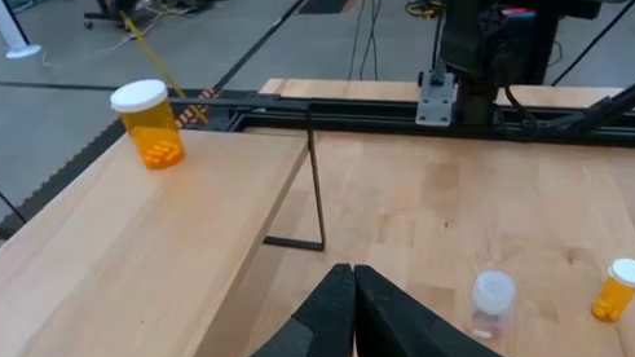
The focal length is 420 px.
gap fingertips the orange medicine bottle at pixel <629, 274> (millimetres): 340
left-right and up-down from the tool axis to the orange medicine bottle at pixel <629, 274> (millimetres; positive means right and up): (247, -106)
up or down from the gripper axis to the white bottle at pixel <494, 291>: down
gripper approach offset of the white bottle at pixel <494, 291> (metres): 0.21
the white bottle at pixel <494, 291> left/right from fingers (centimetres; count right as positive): 14
